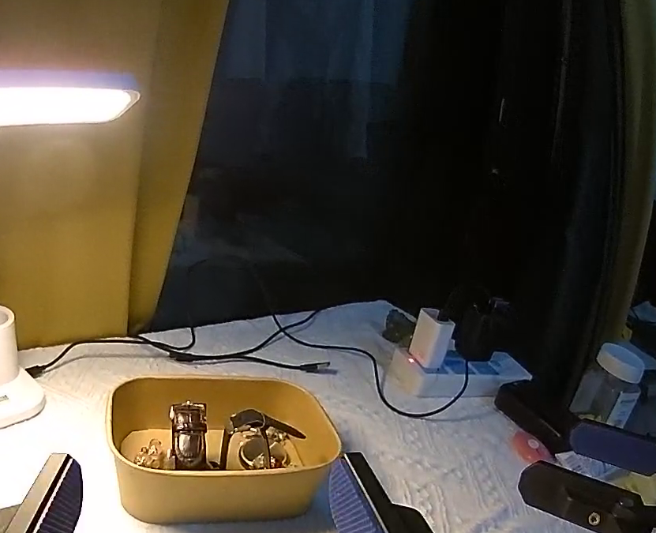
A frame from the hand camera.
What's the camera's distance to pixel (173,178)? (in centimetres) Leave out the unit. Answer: 47.3
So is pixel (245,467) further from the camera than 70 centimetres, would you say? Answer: no
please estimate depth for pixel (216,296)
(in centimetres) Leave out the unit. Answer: 60.4
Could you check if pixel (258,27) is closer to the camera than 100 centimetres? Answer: yes
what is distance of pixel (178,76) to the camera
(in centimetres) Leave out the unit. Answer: 41.8
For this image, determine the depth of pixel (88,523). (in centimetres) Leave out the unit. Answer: 25.8
